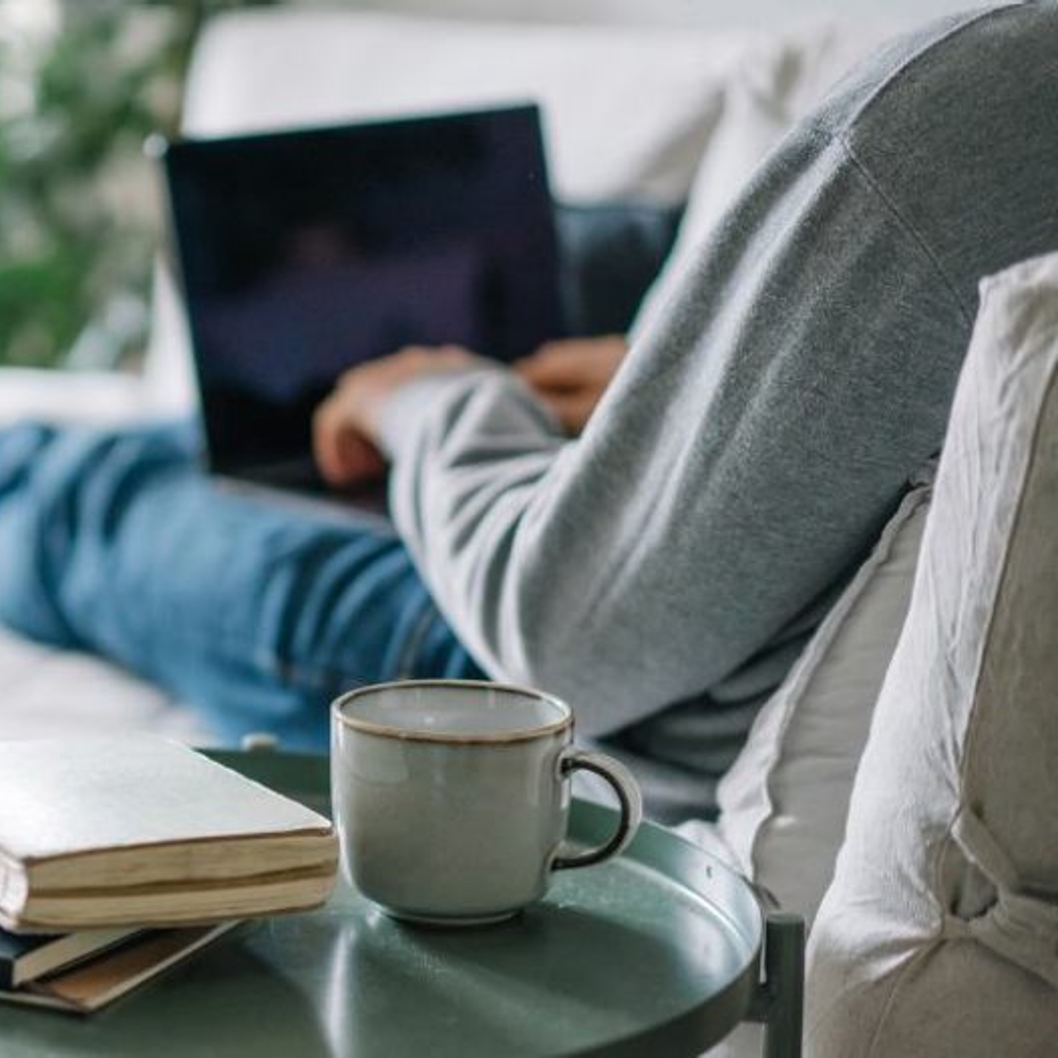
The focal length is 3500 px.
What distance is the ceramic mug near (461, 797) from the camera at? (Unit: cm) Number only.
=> 147.4
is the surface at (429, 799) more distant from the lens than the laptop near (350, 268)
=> No.
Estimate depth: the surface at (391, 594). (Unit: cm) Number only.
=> 211.7
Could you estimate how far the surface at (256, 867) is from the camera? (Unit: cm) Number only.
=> 143.4
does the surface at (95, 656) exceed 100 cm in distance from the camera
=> Yes.
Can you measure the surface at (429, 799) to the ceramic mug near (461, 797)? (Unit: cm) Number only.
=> 1.4
